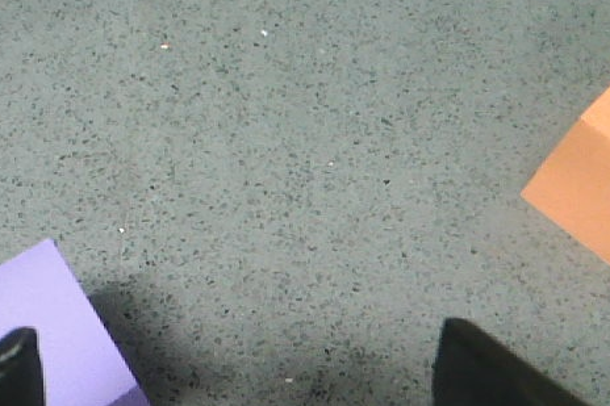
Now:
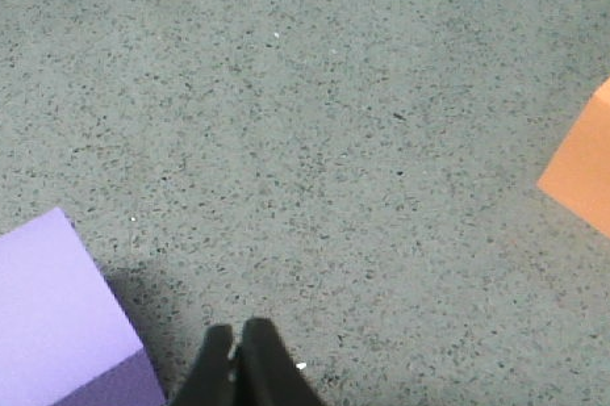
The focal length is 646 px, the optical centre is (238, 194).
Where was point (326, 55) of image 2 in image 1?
[314, 56]
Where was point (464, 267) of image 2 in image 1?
[448, 279]
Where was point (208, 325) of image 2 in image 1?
[198, 340]
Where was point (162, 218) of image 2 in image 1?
[151, 229]
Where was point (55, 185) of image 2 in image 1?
[42, 195]
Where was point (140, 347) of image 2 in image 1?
[133, 384]
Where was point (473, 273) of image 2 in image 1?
[457, 286]
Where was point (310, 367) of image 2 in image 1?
[299, 381]
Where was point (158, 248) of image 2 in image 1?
[147, 261]
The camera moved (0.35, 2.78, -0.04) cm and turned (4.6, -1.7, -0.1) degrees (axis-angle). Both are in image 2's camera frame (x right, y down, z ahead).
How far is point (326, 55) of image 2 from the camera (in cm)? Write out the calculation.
Match in image 1: (314, 56)
Lens distortion: small
Corrected for the turn = (314, 56) rotated by (-4.6, 1.7, 0.1) degrees = (333, 109)
Shift in y = 109 − 55 = 54 px
Pixels from centre = 109 − 194 = -85 px
Depth = (focal length × move down − pixels from centre × move ahead) ÷ shift = (646 × 2.78 − (-85) × (-0.04)) ÷ 54 = (1795.88 − 3.4) ÷ 54 = 1792.48 ÷ 54 = 33.2 cm
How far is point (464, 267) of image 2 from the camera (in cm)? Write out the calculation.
Match in image 1: (448, 279)
Lens distortion: small
Corrected for the turn = (448, 279) rotated by (-4.6, 1.7, 0.1) degrees = (472, 334)
Shift in y = 334 − 267 = 67 px
Pixels from centre = 334 − 194 = 140 px
Depth = (focal length × move down − pixels from centre × move ahead) ÷ shift = (646 × 2.78 − 140 × (-0.04)) ÷ 67 = (1795.88 − (-5.6)) ÷ 67 = 1801.48 ÷ 67 = 26.9 cm
